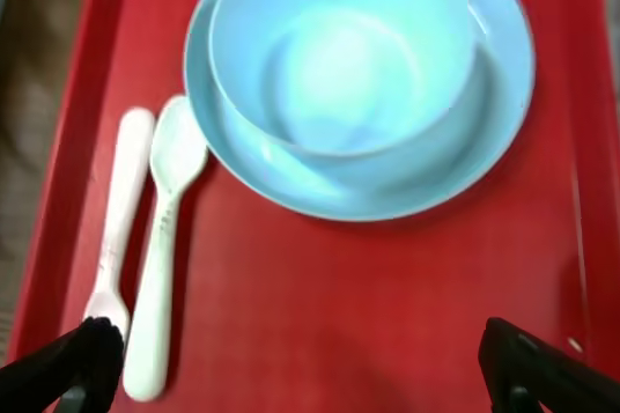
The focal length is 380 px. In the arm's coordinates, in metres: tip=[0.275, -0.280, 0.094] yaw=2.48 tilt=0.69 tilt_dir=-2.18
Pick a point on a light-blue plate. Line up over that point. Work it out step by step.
Light-blue plate: pixel (289, 183)
Where the gripper would land: (306, 317)
Gap right in the picture ≈ -0.010 m
Gap up in the picture ≈ 0.070 m
Picture right, in the arm's axes = (cos(yaw), sin(yaw)) = (cos(2.48), sin(2.48)) = (-0.789, 0.614)
Picture up, in the arm's axes = (-sin(yaw), cos(yaw)) = (-0.614, -0.789)
Move = gap right × picture right + gap up × picture up = -0.010 × (-0.789, 0.614) + 0.070 × (-0.614, -0.789) = (-0.035, -0.061) m
Goal = tip + move = (0.275, -0.280) + (-0.035, -0.061) = (0.240, -0.341) m
Length of the move = √((-0.035)² + (-0.061)²) = 0.070 m
Lined up to begin with (within 0.02 m)? 0.070 ≥ 0.02, so no
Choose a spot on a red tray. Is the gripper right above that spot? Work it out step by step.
Red tray: pixel (332, 310)
Where the gripper would land: (306, 317)
Gap right in the picture ≈ 0.013 m
Gap up in the picture ≈ 0.004 m
Picture right, in the arm's axes = (cos(yaw), sin(yaw)) = (cos(2.48), sin(2.48)) = (-0.789, 0.614)
Picture up, in the arm's axes = (-sin(yaw), cos(yaw)) = (-0.614, -0.789)
Move = gap right × picture right + gap up × picture up = 0.013 × (-0.789, 0.614) + 0.004 × (-0.614, -0.789) = (-0.013, 0.005) m
Goal = tip + move = (0.275, -0.280) + (-0.013, 0.005) = (0.262, -0.275) m
Length of the move = √((-0.013)² + 0.005²) = 0.014 m
Lined up (within 0.02 m)? 0.014 < 0.02, so yes
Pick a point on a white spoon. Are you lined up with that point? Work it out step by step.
White spoon: pixel (178, 147)
Where the gripper would land: (306, 317)
Gap right in the picture ≈ -0.071 m
Gap up in the picture ≈ 0.090 m
Picture right, in the arm's axes = (cos(yaw), sin(yaw)) = (cos(2.48), sin(2.48)) = (-0.789, 0.614)
Picture up, in the arm's axes = (-sin(yaw), cos(yaw)) = (-0.614, -0.789)
Move = gap right × picture right + gap up × picture up = -0.071 × (-0.789, 0.614) + 0.090 × (-0.614, -0.789) = (0.001, -0.115) m
Goal = tip + move = (0.275, -0.280) + (0.001, -0.115) = (0.276, -0.395) m
Length of the move = √(0.001² + (-0.115)²) = 0.115 m
Lined up (within 0.02 m)? 0.115 ≥ 0.02, so no
